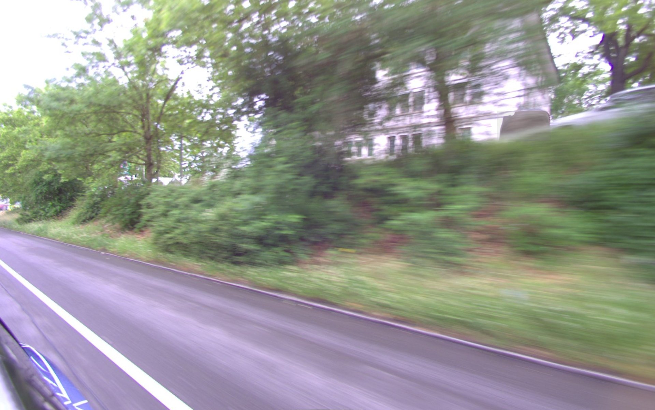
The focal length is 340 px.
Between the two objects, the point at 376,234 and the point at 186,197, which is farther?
the point at 186,197

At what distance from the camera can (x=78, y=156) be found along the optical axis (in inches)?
626

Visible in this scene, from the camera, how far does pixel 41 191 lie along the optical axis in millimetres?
29700

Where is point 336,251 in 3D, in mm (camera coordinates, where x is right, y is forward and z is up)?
(318, 7880, -1082)

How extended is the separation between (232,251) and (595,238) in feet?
24.0

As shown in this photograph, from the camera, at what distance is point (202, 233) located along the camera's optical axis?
962cm

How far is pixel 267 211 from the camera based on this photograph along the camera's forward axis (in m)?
8.32

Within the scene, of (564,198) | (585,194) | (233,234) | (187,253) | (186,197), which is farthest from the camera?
(186,197)

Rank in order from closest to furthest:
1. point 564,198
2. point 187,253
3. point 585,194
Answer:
point 585,194 → point 564,198 → point 187,253

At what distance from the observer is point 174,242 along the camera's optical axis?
35.1 feet

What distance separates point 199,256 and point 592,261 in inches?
350

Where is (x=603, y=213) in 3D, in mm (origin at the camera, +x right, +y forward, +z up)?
(4832, 5854, -157)

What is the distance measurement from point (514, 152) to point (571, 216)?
165 inches

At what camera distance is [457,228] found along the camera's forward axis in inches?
274

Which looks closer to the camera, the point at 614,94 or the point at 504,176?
the point at 614,94

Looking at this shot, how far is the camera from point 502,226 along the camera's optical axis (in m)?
7.10

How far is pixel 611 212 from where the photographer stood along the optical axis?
5841mm

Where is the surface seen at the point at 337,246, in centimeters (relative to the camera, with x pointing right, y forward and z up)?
(36, 811, -99)

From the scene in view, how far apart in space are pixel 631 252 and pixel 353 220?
5104 mm

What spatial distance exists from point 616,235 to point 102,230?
22754 mm

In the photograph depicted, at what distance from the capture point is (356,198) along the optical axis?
10506mm

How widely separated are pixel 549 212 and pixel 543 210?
0.55 meters
